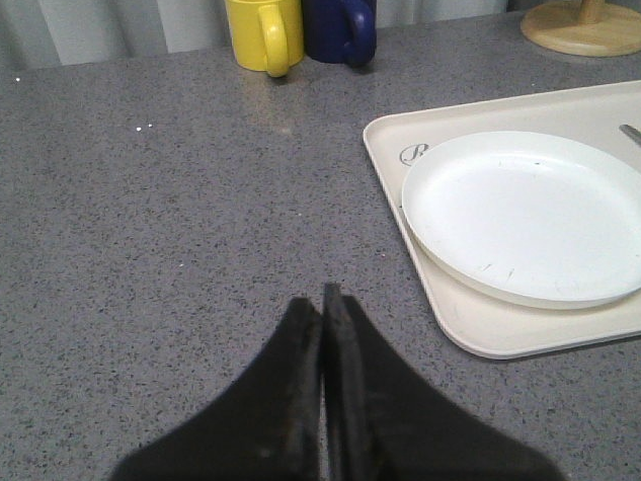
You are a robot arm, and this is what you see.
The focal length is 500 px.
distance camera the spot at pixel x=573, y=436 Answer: 26.5 centimeters.
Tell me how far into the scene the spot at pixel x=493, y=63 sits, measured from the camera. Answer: 56.5 centimeters.
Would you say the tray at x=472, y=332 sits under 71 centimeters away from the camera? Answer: Yes.
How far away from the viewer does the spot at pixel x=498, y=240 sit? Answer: 36.1 centimeters.
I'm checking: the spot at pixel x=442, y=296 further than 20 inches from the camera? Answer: No.
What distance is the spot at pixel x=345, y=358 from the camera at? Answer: 8.9 centimeters.
